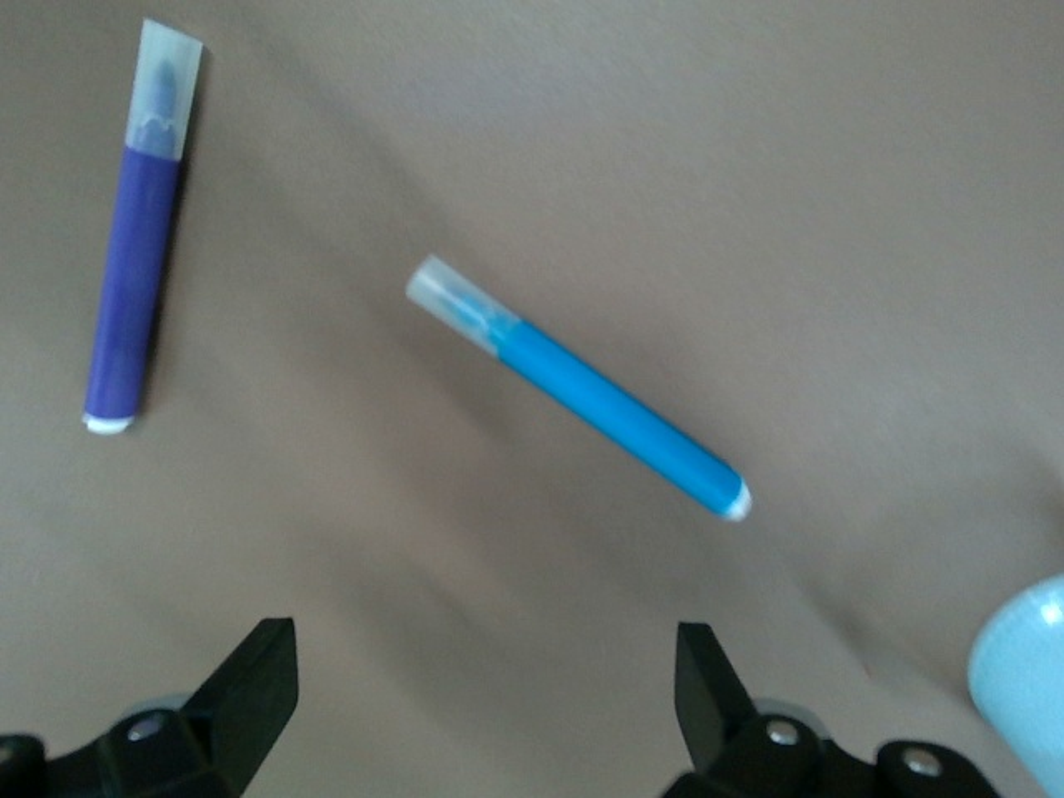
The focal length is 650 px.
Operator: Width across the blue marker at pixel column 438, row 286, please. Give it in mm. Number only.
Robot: 15
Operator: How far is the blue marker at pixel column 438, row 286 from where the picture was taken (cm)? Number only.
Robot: 20.7
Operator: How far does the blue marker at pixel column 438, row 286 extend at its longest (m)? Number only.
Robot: 0.138
